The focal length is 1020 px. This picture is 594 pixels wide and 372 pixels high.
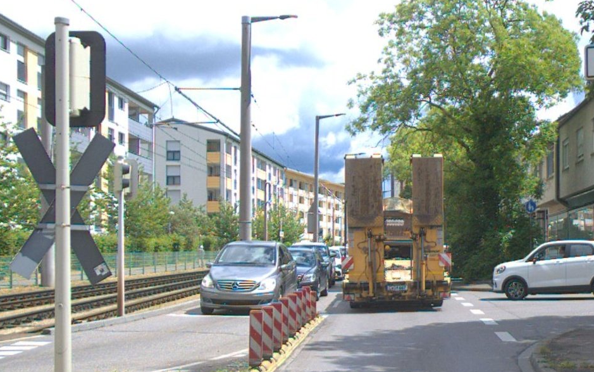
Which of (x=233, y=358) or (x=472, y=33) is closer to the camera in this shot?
(x=233, y=358)

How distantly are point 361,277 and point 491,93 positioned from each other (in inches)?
664

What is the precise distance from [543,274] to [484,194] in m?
13.0

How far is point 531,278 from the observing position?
27477 mm

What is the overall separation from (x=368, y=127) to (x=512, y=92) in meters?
10.4

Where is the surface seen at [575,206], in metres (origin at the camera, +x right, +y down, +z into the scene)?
(11.95, 0.80, 42.95)

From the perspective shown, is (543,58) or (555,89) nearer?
(543,58)

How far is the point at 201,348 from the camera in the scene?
15.2 meters

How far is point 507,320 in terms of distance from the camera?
20.0 meters

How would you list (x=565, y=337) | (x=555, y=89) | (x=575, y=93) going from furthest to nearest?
(x=575, y=93)
(x=555, y=89)
(x=565, y=337)

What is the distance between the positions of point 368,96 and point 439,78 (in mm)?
7085

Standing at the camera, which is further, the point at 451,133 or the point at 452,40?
the point at 451,133

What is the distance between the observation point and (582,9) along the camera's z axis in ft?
56.6

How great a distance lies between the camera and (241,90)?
3931 centimetres

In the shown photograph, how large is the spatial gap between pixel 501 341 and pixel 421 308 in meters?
8.39

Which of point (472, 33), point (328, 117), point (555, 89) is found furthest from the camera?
point (328, 117)

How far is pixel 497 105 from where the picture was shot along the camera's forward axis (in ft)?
120

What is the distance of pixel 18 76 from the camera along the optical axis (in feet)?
211

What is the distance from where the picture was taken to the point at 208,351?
14711mm

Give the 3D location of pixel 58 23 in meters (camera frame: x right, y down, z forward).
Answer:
(-1.96, -1.28, 8.86)

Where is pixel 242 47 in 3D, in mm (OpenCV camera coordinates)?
(-2003, -4955, 39382)

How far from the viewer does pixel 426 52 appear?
38.1 metres

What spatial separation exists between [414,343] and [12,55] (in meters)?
51.8
